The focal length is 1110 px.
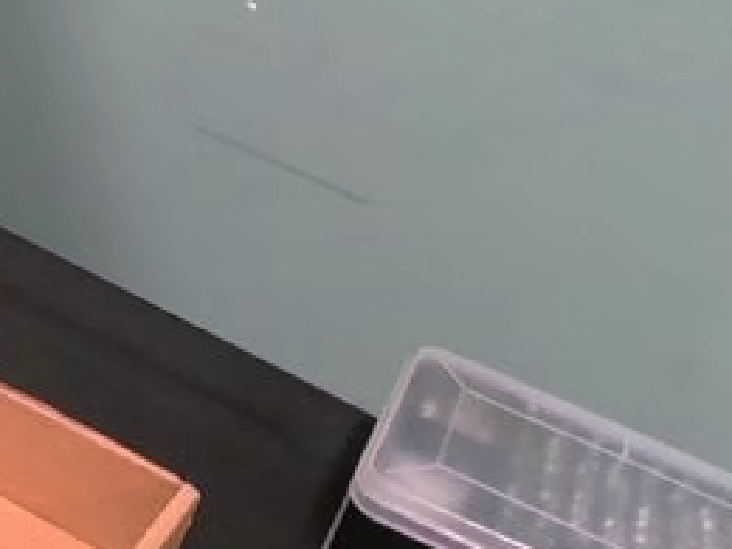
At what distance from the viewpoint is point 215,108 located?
2.323 ft

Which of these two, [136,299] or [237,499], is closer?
[237,499]

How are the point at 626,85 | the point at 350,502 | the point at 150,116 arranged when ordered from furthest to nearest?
1. the point at 150,116
2. the point at 626,85
3. the point at 350,502

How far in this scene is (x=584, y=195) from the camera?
0.654 m

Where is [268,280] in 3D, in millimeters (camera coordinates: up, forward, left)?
(-4, 748, 66)

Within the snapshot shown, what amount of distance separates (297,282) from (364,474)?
0.417m

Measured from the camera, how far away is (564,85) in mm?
632

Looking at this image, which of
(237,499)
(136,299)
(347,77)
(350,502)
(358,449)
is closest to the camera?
(350,502)

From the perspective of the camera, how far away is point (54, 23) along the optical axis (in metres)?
0.721

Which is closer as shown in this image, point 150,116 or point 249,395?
point 249,395

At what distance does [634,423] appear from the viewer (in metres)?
0.703

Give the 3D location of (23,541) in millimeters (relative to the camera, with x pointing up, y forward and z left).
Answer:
(-81, 321, 102)

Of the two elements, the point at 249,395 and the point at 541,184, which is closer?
the point at 249,395

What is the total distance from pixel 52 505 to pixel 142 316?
0.120m

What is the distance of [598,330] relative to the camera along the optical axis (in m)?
0.685

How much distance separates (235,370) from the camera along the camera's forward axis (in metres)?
0.428

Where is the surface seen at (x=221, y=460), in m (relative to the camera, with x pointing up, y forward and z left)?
(-0.065, 0.386, 0.051)

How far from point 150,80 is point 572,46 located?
0.266 metres

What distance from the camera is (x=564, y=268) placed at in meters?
0.676

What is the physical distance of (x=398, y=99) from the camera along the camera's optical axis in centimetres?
66.7

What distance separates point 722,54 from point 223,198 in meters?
0.310

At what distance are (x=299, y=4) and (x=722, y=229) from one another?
268 mm

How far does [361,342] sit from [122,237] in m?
0.185
